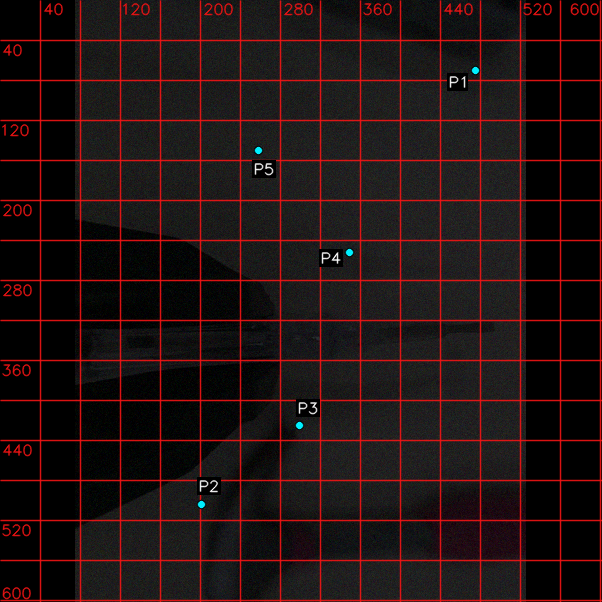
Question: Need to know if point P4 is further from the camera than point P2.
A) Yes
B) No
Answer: A) Yes

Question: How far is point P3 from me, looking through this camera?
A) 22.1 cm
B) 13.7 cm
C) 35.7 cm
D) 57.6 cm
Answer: B) 13.7 cm

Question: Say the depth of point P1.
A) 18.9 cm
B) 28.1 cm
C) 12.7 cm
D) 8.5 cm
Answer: A) 18.9 cm

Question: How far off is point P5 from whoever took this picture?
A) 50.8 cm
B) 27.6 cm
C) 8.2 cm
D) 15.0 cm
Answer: D) 15.0 cm

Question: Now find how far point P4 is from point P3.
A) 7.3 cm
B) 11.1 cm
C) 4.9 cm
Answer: A) 7.3 cm

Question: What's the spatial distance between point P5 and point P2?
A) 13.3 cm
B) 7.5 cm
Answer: A) 13.3 cm

